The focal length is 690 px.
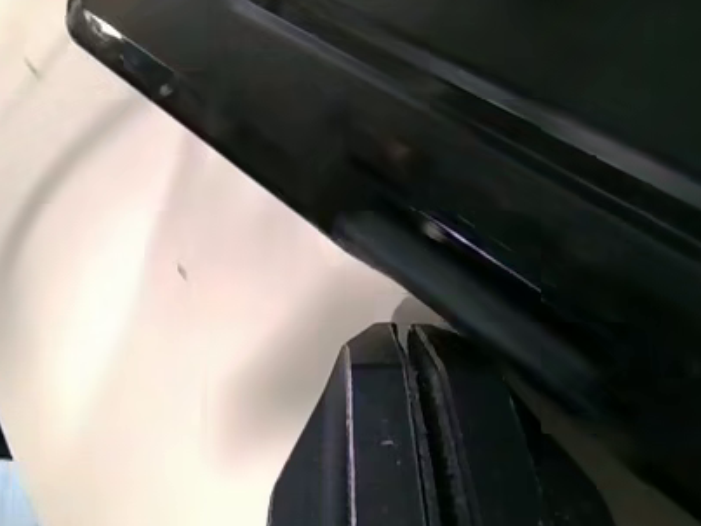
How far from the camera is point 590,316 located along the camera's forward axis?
6.9 cm

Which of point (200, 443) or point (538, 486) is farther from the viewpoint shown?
point (200, 443)

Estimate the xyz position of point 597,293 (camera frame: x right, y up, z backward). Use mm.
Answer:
(24, -3, -68)

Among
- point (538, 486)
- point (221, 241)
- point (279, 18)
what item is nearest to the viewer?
point (538, 486)

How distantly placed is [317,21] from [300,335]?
48 millimetres

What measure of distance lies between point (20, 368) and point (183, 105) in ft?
0.265

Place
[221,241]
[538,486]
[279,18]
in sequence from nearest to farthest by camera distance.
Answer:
1. [538,486]
2. [279,18]
3. [221,241]

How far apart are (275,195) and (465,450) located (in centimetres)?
3.8

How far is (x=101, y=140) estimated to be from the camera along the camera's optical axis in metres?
0.151

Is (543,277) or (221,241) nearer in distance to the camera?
(543,277)

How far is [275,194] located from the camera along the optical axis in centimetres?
8.5

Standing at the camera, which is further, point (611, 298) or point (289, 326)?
point (289, 326)

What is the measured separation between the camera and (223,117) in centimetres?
9.0

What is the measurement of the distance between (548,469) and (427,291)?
0.073 feet

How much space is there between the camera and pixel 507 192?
0.072 metres

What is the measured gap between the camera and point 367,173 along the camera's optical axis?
3.15 inches

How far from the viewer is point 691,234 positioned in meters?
0.065

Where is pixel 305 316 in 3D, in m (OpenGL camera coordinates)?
(-0.007, -0.008, -0.108)

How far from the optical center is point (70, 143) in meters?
0.156

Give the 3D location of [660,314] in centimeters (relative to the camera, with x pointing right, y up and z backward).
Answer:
(2.9, -0.5, -6.6)

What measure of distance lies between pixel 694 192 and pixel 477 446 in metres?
0.032

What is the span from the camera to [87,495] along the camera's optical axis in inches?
4.77
